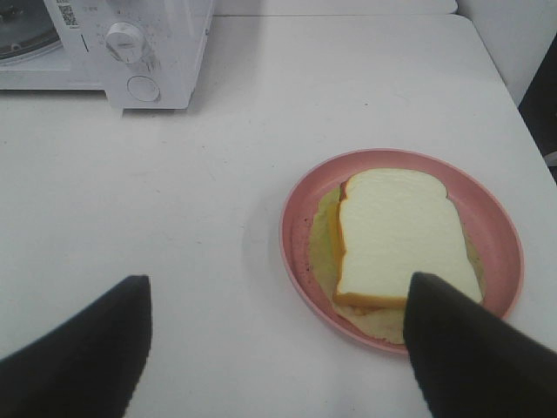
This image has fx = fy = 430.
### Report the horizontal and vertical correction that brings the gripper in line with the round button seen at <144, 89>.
You'd go 14.5 cm left and 0.4 cm up.

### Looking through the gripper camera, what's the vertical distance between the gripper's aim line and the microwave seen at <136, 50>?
A correction of 4.9 cm up.

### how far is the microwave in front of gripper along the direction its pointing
Close to 36.8 cm.

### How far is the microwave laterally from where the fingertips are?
That's 13.6 cm left.

